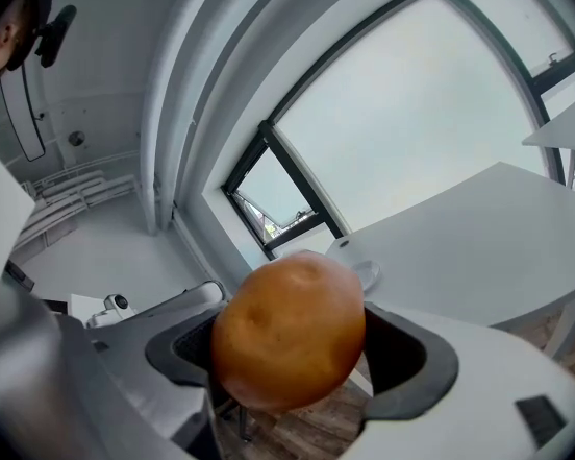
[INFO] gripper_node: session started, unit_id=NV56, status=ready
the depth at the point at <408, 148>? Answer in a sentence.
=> In camera coordinates, the point at <408, 148> has a depth of 0.740m.
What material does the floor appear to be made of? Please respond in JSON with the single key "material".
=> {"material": "wood or wood-effect planks"}
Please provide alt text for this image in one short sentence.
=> A gripper holds a rounded, orange-brown object in a bright white room.
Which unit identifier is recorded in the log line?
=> The recorded unit identifier is NV56.
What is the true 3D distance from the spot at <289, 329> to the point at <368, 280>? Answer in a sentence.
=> The straight-line distance between the spot at <289, 329> and the point at <368, 280> is 0.421m.
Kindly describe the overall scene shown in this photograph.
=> The photograph shows a tilted, wide-angle view of a bright room with white walls, exposed pipes and dark-framed windows, one of which is open. A white table stands near the windows, with a small round item on it. In the foreground, a gripper with dark fingers holds a rounded, brownish object.
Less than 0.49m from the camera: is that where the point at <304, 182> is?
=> No.
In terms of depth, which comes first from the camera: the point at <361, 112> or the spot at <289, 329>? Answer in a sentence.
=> In this photo, of the point at <361, 112> and the spot at <289, 329>, the one closer to the camera is the spot at <289, 329>.
